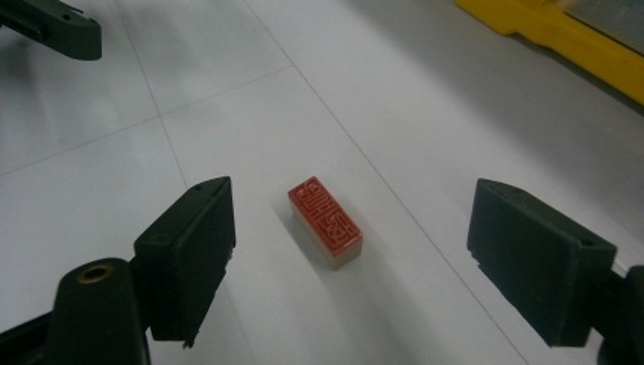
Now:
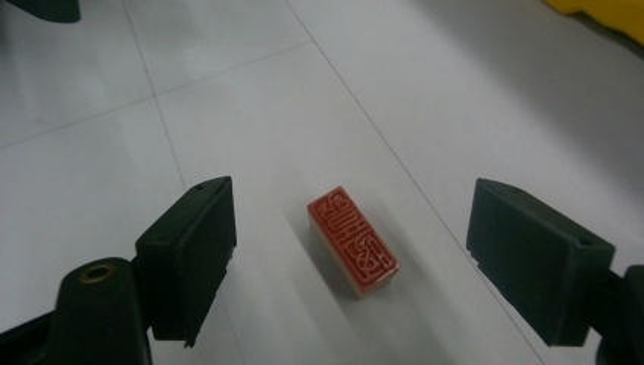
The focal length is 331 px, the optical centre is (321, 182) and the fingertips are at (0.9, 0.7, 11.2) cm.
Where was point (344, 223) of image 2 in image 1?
[317, 203]
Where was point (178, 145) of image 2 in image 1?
[181, 154]
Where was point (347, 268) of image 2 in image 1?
[319, 238]
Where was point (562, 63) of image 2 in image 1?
[503, 74]
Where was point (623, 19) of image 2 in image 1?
[548, 38]
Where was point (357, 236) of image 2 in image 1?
[328, 212]
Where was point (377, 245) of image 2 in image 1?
[344, 219]
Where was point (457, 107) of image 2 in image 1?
[416, 113]
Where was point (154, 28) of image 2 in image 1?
[158, 60]
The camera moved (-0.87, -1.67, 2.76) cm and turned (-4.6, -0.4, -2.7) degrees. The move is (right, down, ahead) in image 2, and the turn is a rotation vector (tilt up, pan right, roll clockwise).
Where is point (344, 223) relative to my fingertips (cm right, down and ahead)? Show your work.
Match in image 1: (317, 203)
Lens distortion: small
Without the rotation = (317, 203) rotated by (4.6, 0.4, 2.7) degrees = (319, 176)
Disparity in y = 176 - 223 = -47 px
Pixels from centre = 176 - 182 = -6 px
Depth = (focal length · move down - pixels from centre · move ahead) / disparity = (331 · (-1.67) - (-6) · 2.76) / (-47) = (-552.77 - (-16.56)) / (-47) = -536.21 / (-47) = 11.4 cm
Right of the camera = (x - centre x) · depth / focal length = (344 - 321) · 11.4 / 331 = 0.8 cm
Down from the camera = (y - centre y) · depth / focal length = (223 - 182) · 11.4 / 331 = 1.4 cm
Offset = (right, down, depth) - fingertips = (0.8, 1.4, 11.4) - (0.9, 0.7, 11.2) = (-0.1, 0.7, 0.2) cm
Between the fingers? yes
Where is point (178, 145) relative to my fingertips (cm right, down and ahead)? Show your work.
Match in image 1: (181, 154)
Lens distortion: small
Without the rotation = (181, 154) rotated by (4.6, 0.4, 2.7) degrees = (184, 121)
Disparity in y = 121 - 145 = -24 px
Pixels from centre = 121 - 182 = -61 px
Depth = (focal length · move down - pixels from centre · move ahead) / disparity = (331 · (-1.67) - (-61) · 2.76) / (-24) = (-552.77 - (-168.36)) / (-24) = -384.41 / (-24) = 16.0 cm
Right of the camera = (x - centre x) · depth / focal length = (178 - 321) · 16.0 / 331 = -6.9 cm
Down from the camera = (y - centre y) · depth / focal length = (145 - 182) · 16.0 / 331 = -1.8 cm
Offset = (right, down, depth) - fingertips = (-6.9, -1.8, 16.0) - (0.9, 0.7, 11.2) = (-7.8, -2.5, 4.8) cm
Between the fingers? no
